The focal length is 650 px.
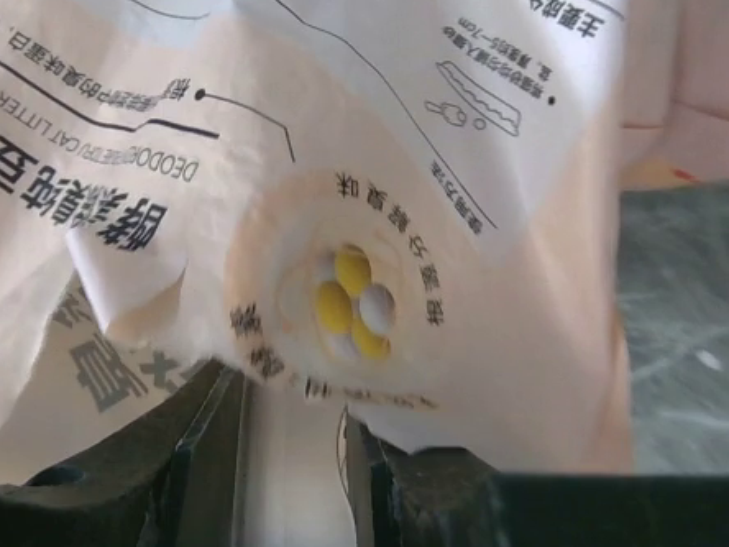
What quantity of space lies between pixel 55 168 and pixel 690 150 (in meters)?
0.169

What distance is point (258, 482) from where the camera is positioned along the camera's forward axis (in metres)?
0.127

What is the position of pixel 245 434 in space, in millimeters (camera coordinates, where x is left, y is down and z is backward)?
(24, 33, -130)

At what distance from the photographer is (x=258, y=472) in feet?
0.421

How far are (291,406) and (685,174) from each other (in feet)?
0.423

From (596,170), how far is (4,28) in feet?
0.511

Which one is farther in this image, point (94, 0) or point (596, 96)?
point (94, 0)

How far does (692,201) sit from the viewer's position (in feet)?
0.730

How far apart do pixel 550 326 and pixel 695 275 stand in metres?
0.117

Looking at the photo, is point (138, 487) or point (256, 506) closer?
point (138, 487)

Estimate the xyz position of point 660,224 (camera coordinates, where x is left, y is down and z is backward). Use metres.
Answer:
(-0.103, -0.017, -0.232)

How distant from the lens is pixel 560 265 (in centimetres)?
14.4

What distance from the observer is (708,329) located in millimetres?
233

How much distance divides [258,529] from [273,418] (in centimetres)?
2.2

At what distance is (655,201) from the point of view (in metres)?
0.231

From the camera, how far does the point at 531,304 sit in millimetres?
142

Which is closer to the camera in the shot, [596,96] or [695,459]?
[596,96]

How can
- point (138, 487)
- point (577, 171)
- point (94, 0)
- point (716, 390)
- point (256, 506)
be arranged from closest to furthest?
point (138, 487) < point (256, 506) < point (577, 171) < point (94, 0) < point (716, 390)

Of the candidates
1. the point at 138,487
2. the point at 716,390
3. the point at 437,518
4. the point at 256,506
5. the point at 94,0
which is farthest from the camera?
the point at 716,390

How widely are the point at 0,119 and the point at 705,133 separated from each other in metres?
0.187

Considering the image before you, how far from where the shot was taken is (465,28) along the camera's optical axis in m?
0.164

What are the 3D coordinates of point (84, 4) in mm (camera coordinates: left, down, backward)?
(77, -74, -172)

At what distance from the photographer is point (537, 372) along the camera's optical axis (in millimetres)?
139
